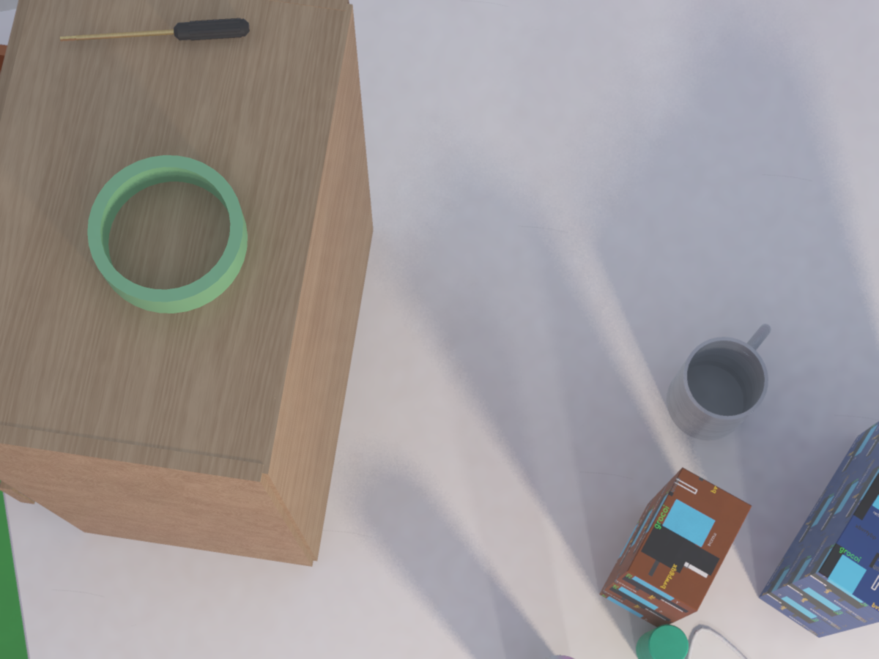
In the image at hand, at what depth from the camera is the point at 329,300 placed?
1079mm

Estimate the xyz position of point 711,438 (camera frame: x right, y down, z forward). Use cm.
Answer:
(23.7, 9.5, 131.5)

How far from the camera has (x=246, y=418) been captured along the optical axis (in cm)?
88.2

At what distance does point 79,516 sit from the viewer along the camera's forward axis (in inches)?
46.59

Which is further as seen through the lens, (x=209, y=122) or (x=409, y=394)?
(x=409, y=394)

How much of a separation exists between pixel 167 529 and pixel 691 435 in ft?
1.507

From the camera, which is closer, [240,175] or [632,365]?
[240,175]

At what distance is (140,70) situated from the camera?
36.97 inches

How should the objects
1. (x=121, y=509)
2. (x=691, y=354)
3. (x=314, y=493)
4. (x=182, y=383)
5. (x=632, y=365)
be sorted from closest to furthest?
1. (x=182, y=383)
2. (x=121, y=509)
3. (x=314, y=493)
4. (x=691, y=354)
5. (x=632, y=365)

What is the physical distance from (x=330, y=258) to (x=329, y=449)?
0.850 feet

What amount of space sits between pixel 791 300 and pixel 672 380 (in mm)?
135

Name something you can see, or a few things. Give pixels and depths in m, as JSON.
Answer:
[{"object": "mug", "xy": [718, 386], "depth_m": 1.333}, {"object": "box", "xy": [675, 550], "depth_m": 1.118}]

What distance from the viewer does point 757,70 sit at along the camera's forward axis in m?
1.418

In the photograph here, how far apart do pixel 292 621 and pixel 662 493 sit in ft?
1.093

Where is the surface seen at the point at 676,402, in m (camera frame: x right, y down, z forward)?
(0.202, 0.062, 1.291)

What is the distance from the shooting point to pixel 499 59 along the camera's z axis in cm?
141.7

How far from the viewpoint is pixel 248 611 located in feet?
4.200

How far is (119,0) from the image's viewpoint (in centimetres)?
95.1
